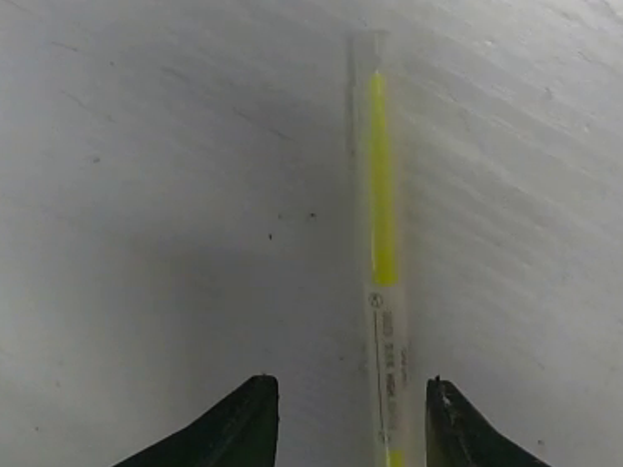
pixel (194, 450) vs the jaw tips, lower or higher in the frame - lower
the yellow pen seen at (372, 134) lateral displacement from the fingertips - 0.5 centimetres right
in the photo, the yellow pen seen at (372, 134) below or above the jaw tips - above
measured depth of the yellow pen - 14.2 centimetres
